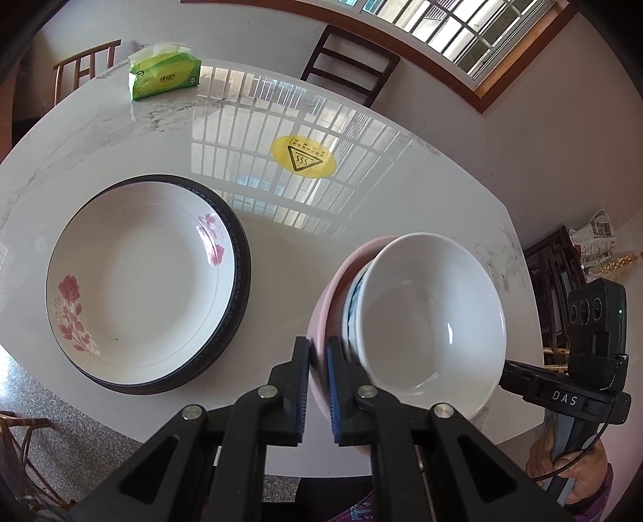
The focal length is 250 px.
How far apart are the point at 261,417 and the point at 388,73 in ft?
3.967

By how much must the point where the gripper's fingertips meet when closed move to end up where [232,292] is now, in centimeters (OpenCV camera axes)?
(-6.3, -2.4, 4.7)

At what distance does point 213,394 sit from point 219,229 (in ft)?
0.448

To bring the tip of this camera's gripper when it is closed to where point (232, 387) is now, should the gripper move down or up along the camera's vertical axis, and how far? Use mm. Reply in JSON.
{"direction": "down", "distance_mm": 56}

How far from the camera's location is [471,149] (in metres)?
1.055

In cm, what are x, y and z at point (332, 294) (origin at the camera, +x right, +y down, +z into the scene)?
(0.8, 0.9, 12.4)

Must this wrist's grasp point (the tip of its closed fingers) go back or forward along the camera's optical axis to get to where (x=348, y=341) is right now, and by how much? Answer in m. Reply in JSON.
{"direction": "back", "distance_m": 0.019}

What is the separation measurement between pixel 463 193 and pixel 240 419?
0.648 m

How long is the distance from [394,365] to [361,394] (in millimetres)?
89

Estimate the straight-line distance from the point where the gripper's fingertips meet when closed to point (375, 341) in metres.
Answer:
0.043

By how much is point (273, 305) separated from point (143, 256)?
13.0 cm

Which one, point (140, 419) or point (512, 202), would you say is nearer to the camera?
point (140, 419)

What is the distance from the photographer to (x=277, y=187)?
285mm

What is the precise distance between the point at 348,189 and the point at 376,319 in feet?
0.769

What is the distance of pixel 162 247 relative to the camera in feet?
0.622

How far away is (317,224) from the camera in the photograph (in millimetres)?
285

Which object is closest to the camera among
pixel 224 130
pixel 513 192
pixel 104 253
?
pixel 104 253

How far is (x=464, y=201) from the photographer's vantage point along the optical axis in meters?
0.495

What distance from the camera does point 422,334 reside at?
166mm

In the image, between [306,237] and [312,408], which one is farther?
[306,237]

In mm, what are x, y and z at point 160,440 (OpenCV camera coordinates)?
(-45, 46, 48)

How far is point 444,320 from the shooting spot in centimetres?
16.4

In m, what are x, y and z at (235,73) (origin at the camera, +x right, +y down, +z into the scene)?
(-0.182, -0.458, 0.390)

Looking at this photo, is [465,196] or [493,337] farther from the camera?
[465,196]

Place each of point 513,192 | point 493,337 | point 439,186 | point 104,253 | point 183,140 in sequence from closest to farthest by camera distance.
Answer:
point 493,337 < point 104,253 < point 183,140 < point 439,186 < point 513,192

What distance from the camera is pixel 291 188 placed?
0.963 ft

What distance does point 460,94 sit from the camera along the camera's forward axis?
791 millimetres
